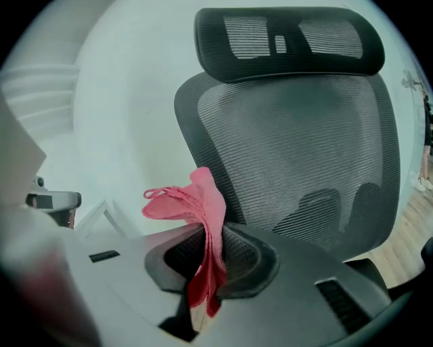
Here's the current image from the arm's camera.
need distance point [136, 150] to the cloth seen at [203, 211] Going straight from point [136, 150] to the cloth seen at [203, 211] covers 16.0 in.
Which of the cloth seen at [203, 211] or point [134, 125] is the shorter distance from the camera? For the cloth seen at [203, 211] versus point [134, 125], closer to the camera is the cloth seen at [203, 211].
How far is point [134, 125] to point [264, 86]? Point [264, 86] lies at a distance from point [134, 125] of about 17.0 in.
